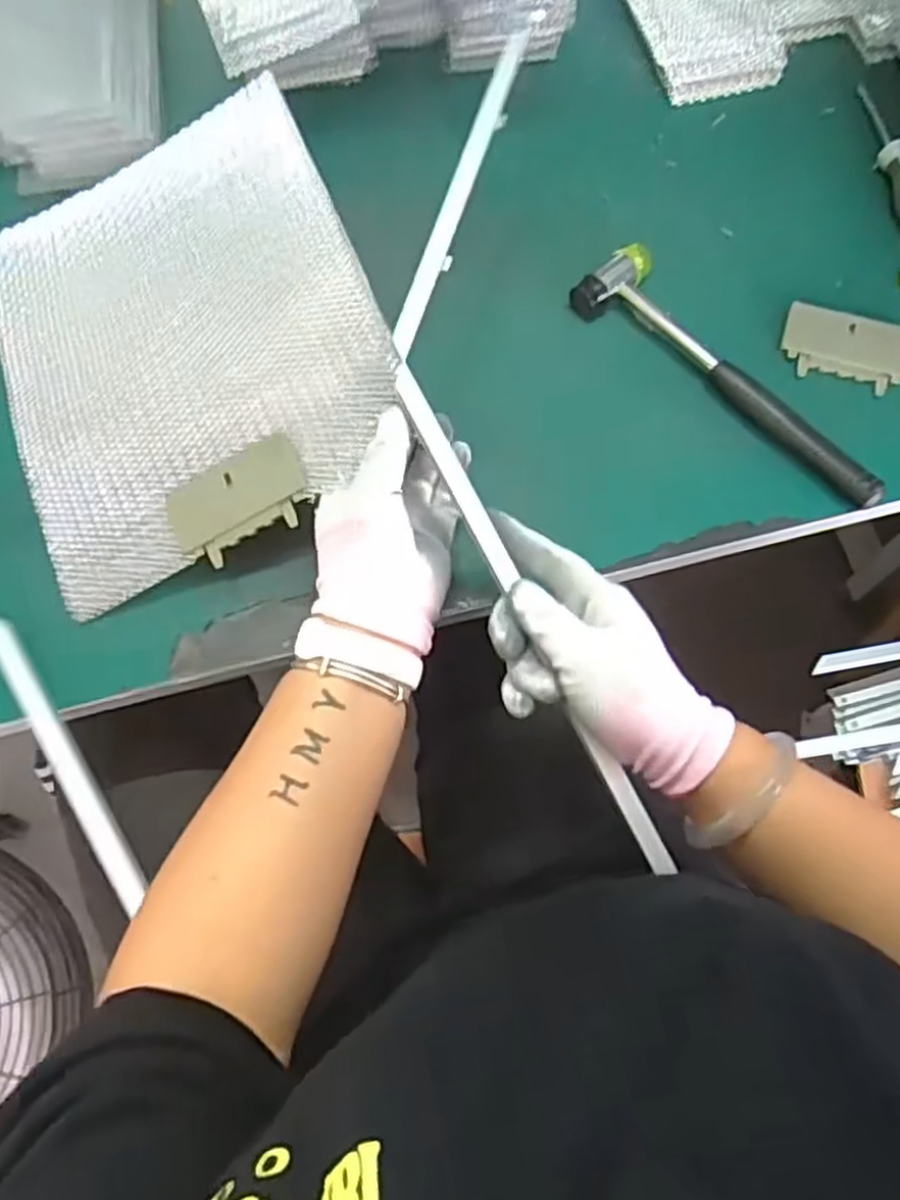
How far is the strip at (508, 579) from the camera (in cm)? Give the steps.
Edge pixels: (395, 366), (666, 875)
Actual size ≈ 31.8 cm
Size in the image = sqrt((666 - 395)^2 + (875 - 366)^2) = 577 px
Focal length ≈ 790 px
Distance from the camera = focal length * actual size / size in the image = 790 * 31.8 / 577 = 43.5 cm
